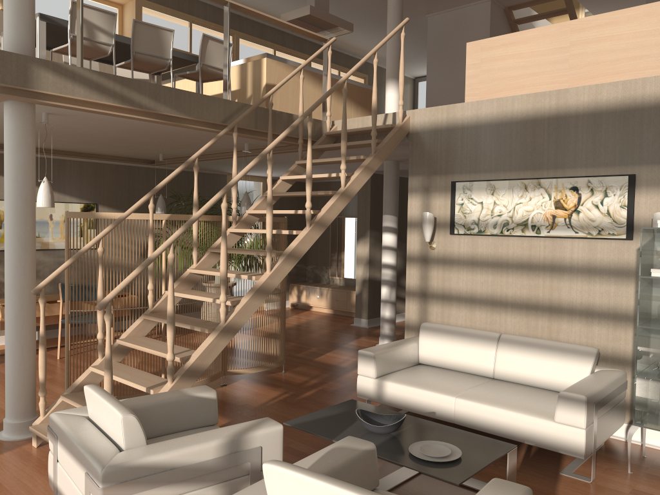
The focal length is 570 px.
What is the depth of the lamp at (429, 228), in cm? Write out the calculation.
Edge pixels: (428, 211), (430, 249)
Physical size: about 34.9 cm
Apparent size = sqrt((430 - 428)^2 + (249 - 211)^2) = 38 px
Depth = focal length * physical size / apparent size = 570 * 34.9 / 38 = 523.5 cm
